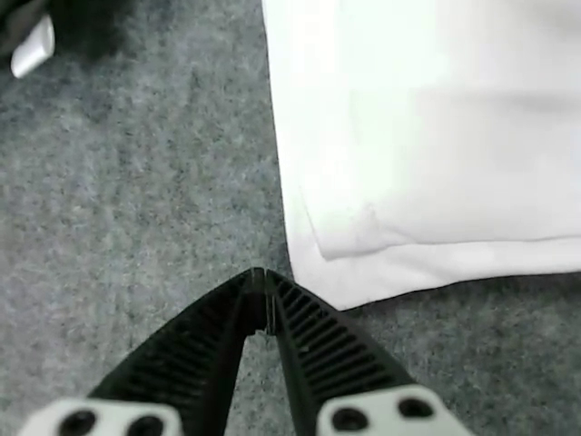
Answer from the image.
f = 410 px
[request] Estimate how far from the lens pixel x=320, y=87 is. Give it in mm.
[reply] 128 mm
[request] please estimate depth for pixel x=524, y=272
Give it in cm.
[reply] 12.4 cm
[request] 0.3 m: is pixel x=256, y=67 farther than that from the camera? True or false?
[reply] false
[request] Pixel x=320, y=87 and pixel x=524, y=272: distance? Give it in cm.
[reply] 8.3 cm
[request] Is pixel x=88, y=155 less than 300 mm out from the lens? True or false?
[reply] true
